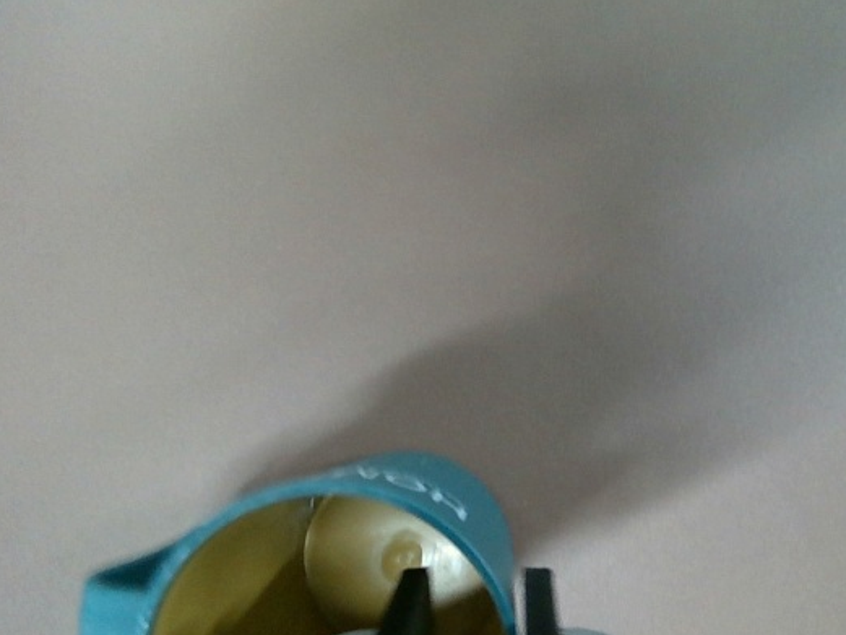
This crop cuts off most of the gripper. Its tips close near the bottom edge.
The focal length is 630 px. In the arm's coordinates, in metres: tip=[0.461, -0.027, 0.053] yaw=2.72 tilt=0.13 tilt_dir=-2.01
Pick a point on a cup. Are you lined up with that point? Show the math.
Cup: pixel (328, 603)
Going straight down, the gripper lands at: (482, 569)
Offset right in the image ≈ -0.050 m
Offset up in the image ≈ -0.009 m
Image right, in the arm's axes = (cos(yaw), sin(yaw)) = (cos(2.72), sin(2.72)) = (-0.912, 0.409)
Image up, in the arm's axes = (-sin(yaw), cos(yaw)) = (-0.409, -0.912)
Move = offset right · image right + offset up · image up = -0.050 · (-0.912, 0.409) + (-0.009) · (-0.409, -0.912) = (0.049, -0.012) m
Goal = tip + move = (0.461, -0.027) + (0.049, -0.012) = (0.510, -0.039) m
Distance to move = √(0.049² + (-0.012)²) = 0.050 m
Lined up (within 0.02 m)? 0.050 ≥ 0.02, so no
